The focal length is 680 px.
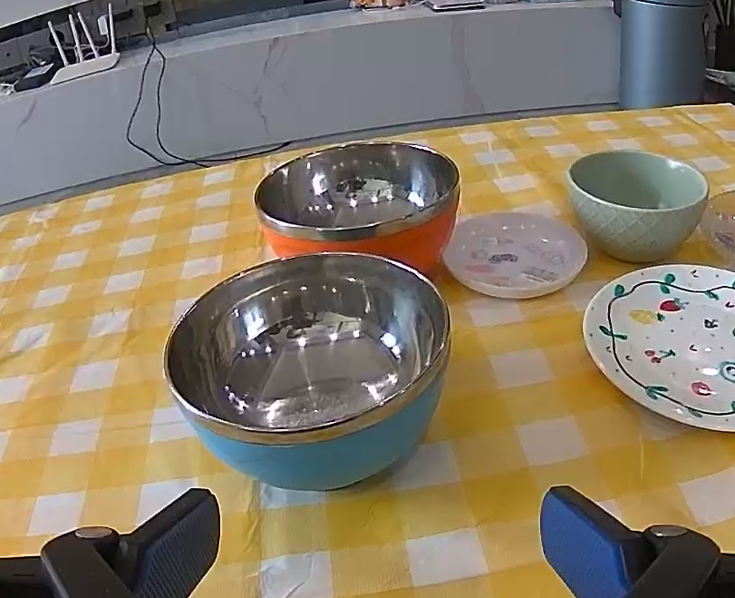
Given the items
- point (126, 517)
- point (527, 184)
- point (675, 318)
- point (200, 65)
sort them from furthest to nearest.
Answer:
point (200, 65) → point (527, 184) → point (675, 318) → point (126, 517)

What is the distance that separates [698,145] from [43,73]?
1.65 m

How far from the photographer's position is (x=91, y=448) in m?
0.33

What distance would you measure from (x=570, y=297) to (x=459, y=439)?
0.13 metres

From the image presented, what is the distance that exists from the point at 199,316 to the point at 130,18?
169.1cm

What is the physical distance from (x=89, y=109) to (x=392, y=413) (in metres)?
1.62

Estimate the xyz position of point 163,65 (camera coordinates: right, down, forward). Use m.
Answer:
(-0.507, -0.585, 1.571)

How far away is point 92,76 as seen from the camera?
1.56 metres

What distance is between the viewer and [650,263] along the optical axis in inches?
16.09

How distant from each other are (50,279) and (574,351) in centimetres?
38.3

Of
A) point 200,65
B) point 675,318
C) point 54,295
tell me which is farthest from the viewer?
point 200,65

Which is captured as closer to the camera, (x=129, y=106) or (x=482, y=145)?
(x=482, y=145)

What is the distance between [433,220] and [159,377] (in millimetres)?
177

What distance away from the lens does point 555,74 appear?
1.68 m

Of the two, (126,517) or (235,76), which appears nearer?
(126,517)

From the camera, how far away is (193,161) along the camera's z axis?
5.577 feet

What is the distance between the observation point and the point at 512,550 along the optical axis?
252 mm

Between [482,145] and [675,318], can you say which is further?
[482,145]

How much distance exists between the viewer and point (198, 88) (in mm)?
1611

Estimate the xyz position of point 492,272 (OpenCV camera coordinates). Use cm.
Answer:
(7.7, -1.7, 41.3)

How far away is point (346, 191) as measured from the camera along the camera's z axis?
0.42 meters

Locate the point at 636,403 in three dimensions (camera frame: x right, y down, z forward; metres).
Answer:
(0.132, 0.050, 0.311)

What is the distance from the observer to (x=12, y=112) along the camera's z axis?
156.6 cm
